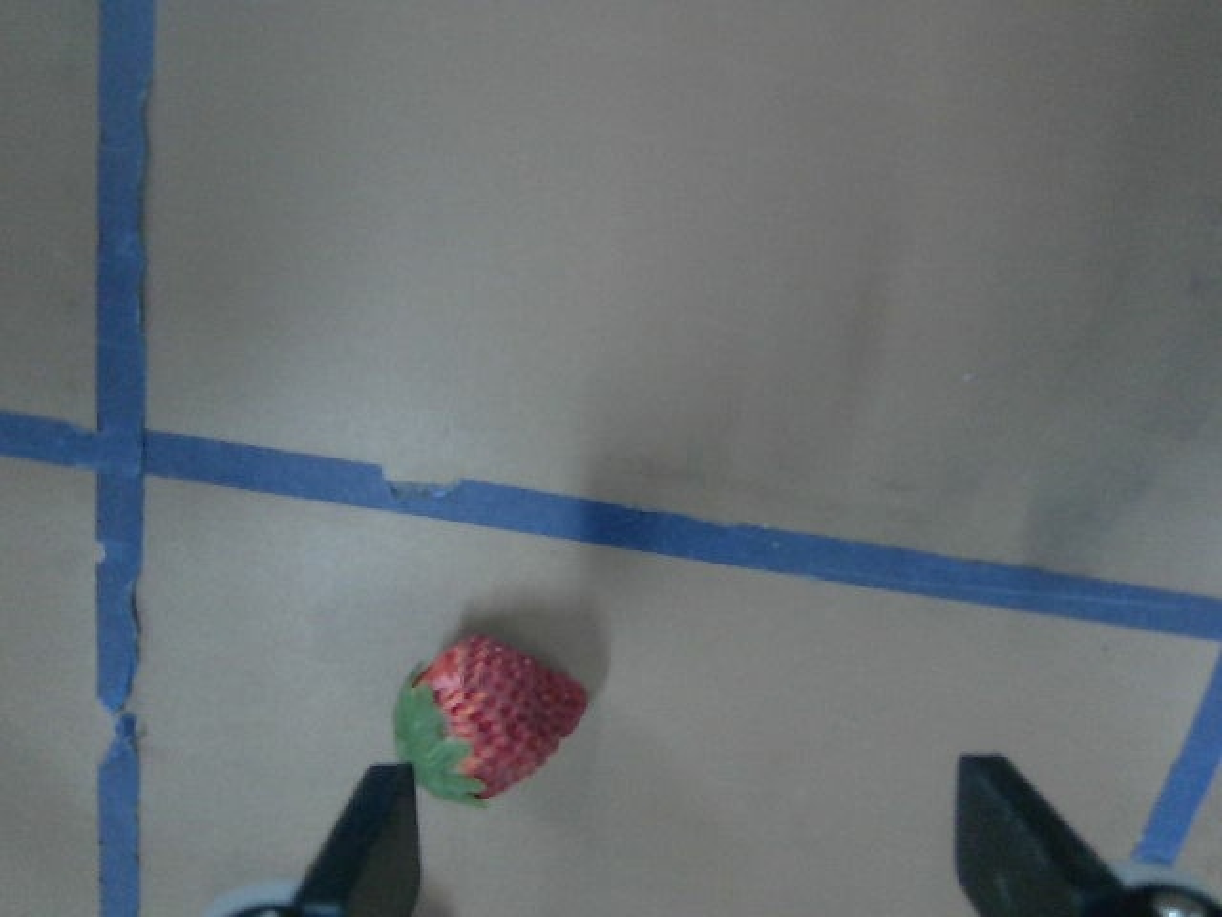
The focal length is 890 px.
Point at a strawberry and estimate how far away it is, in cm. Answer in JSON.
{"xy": [485, 715], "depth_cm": 17.0}
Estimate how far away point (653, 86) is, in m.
0.16
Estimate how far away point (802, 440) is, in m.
0.18
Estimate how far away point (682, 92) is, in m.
0.16
